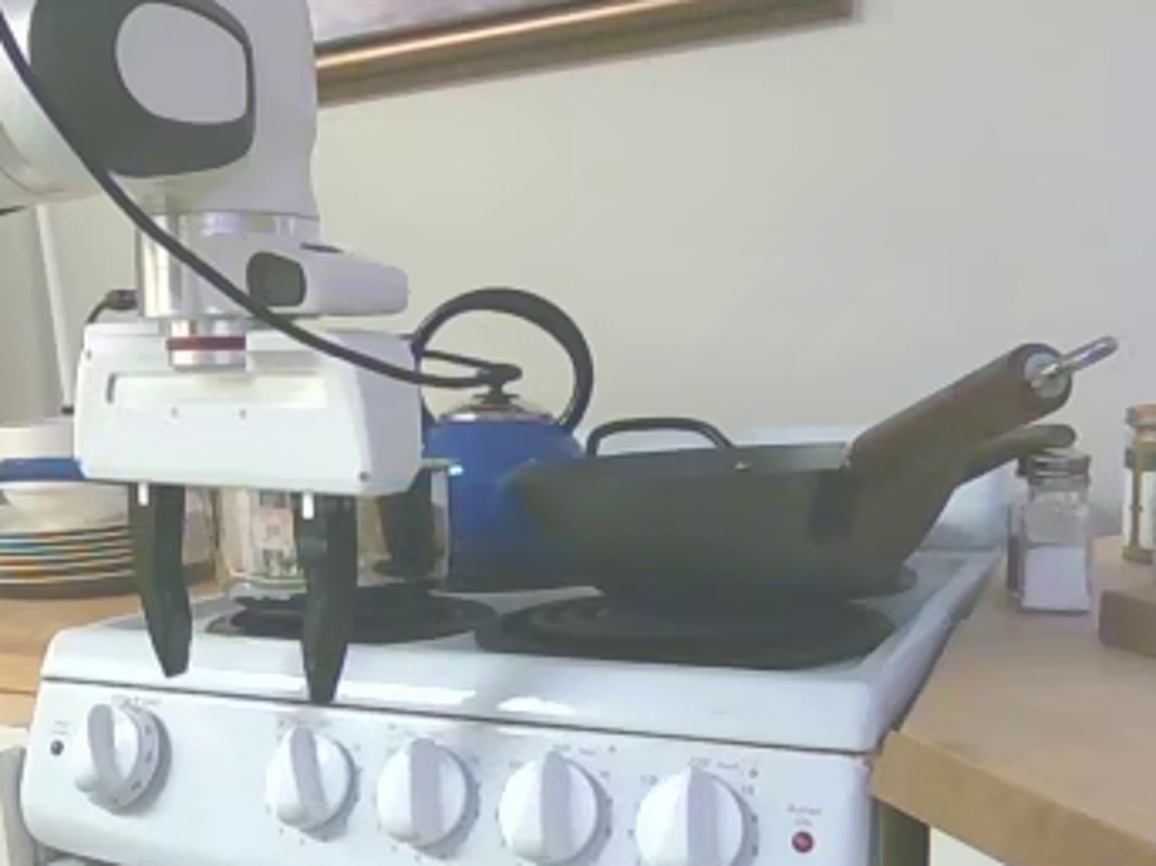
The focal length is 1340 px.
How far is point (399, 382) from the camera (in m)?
0.588
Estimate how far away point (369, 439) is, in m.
0.573
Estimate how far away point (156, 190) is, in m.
0.590
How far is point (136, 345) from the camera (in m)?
0.652
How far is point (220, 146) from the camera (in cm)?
55.4
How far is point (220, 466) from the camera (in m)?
0.627
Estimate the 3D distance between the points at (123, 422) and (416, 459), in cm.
16.4
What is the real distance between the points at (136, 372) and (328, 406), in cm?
12.6
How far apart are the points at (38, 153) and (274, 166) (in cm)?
11.2
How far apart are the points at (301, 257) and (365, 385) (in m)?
0.064
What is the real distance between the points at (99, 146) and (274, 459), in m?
0.157
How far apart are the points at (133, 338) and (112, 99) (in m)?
0.163
